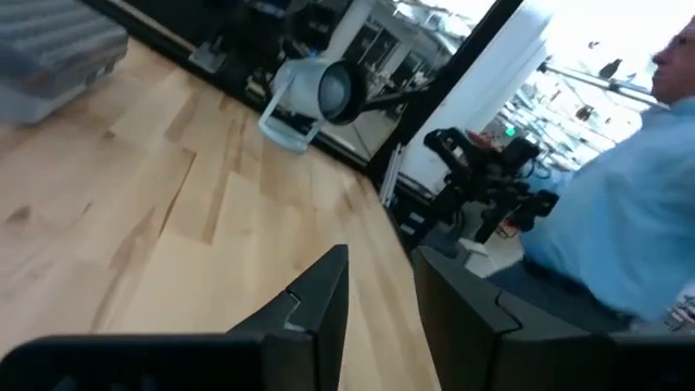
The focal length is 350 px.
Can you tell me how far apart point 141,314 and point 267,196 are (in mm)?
222

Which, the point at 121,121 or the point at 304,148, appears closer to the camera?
the point at 121,121

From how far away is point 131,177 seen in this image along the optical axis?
32.3 cm

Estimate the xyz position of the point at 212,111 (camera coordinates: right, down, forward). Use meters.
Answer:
(-0.206, -0.133, 0.522)

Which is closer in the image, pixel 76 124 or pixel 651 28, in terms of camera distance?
pixel 76 124

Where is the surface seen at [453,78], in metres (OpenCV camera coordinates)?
(0.209, -0.248, 0.714)

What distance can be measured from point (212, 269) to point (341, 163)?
0.44 m

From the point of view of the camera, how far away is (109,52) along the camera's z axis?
41.9 centimetres

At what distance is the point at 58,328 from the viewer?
0.21m

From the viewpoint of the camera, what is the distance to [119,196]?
299mm

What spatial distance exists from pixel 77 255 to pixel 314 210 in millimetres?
290

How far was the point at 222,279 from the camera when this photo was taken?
1.011 ft

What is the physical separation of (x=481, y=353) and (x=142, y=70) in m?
0.56

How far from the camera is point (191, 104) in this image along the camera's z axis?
0.49 meters

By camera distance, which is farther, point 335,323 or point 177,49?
point 177,49

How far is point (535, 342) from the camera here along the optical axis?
49 mm

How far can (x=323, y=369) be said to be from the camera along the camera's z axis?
65 mm

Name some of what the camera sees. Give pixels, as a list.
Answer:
- light blue shirt (629,217)
- white cylinder (320,92)
